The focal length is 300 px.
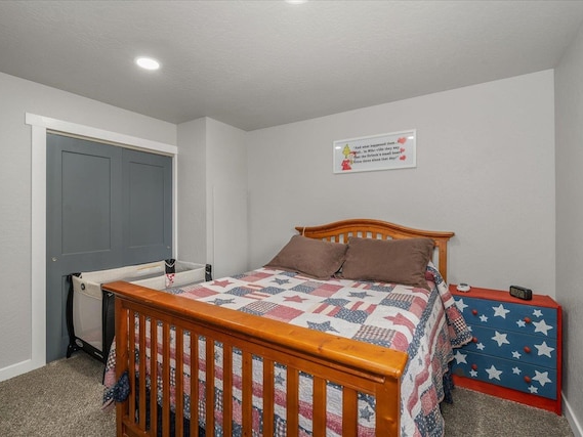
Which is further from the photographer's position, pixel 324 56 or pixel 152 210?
pixel 152 210

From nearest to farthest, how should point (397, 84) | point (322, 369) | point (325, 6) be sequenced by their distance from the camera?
point (322, 369) → point (325, 6) → point (397, 84)

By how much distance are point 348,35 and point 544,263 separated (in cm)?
214

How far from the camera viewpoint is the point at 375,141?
9.58 feet

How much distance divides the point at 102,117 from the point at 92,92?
28 centimetres

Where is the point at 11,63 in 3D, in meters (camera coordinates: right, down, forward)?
(-1.95, -1.08, 2.01)

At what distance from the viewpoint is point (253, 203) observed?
12.1 feet

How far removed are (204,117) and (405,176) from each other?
2137 mm

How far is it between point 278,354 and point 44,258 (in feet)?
7.85

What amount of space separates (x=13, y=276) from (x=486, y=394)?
11.7ft

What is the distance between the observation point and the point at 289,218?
3.42 m

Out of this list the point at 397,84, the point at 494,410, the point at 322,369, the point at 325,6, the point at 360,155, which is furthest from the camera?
the point at 360,155

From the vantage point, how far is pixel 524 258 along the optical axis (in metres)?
2.33

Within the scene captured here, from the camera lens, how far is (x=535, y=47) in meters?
1.94

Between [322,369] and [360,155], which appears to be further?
[360,155]

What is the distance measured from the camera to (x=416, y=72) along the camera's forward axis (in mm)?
2249

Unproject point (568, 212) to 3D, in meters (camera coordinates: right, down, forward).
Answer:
(1.75, -0.04, 1.96)

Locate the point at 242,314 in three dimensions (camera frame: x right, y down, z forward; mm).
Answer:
(-198, 383, 1184)

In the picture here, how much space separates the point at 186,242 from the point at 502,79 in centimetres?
326

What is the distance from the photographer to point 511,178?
2.37m

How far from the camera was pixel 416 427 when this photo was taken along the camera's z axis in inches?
42.4

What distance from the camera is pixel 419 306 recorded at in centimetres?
177

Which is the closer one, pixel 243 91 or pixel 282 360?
pixel 282 360
